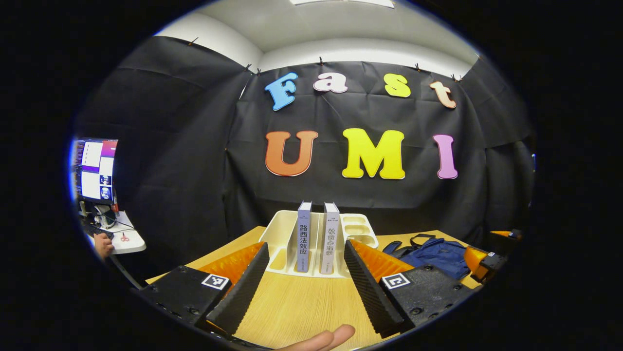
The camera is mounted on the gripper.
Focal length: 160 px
From the look of it, the grey-blue book @ x=303, y=236 is 38.7 centimeters from the camera.
In camera coordinates, pixel x=198, y=204 has a depth of 66.5 centimeters.
Of pixel x=371, y=209 and the cream plastic bookshelf rack @ x=283, y=233, the one farther from the camera is pixel x=371, y=209.
In this image, the depth of the white book @ x=330, y=238 is roughly 37.7 centimeters.
Relative to the camera, pixel x=301, y=213 sits at a depth of 38.3 centimeters.
The estimated depth of pixel x=414, y=229 from the camera is 67.7 centimeters.
Depth-wise, of pixel x=339, y=174 and pixel x=361, y=220, the nearer is pixel x=361, y=220.
The distance between the camera and pixel x=424, y=243 comes out to 40.2 centimeters.
